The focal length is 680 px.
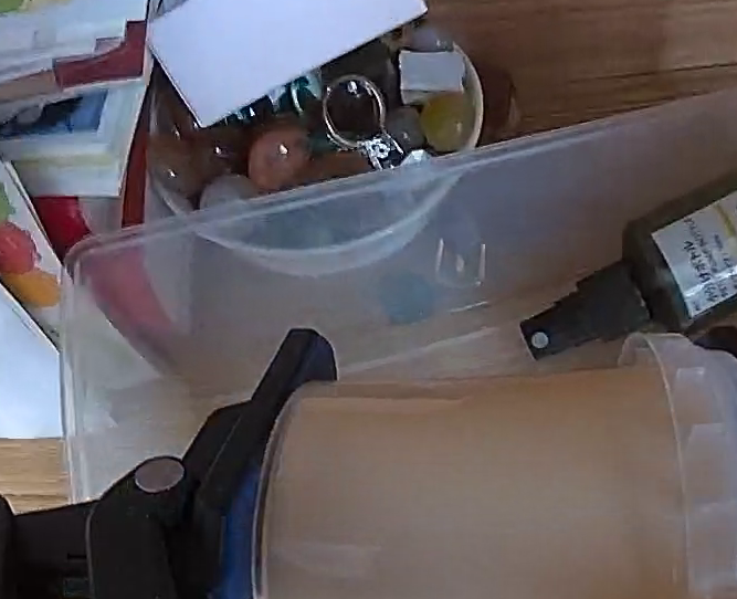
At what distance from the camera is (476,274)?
0.221 meters

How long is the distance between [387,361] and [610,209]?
0.284ft

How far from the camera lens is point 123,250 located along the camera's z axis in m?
0.168

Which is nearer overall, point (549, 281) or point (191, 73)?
point (191, 73)

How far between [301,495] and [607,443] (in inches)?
1.55

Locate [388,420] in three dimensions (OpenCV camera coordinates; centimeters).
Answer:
(0.2, 1.7, 9.3)

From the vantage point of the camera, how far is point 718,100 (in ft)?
0.548

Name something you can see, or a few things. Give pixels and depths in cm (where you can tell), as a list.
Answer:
- white box (296, 17): 16.3 cm
- small dark dropper bottle (692, 261): 17.7 cm
- clear round plastic jar (506, 526)

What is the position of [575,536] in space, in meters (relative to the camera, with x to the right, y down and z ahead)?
(0.023, 0.029, 0.074)

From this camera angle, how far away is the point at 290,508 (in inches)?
3.41

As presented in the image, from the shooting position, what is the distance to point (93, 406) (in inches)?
6.06

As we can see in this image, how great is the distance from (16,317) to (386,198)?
108 millimetres

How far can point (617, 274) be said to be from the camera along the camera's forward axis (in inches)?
7.61

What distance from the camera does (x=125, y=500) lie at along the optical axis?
0.083 meters

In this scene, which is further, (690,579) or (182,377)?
(182,377)

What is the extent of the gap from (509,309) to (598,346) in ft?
0.107

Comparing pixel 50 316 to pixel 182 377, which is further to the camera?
pixel 182 377

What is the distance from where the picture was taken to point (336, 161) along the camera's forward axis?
7.51 inches
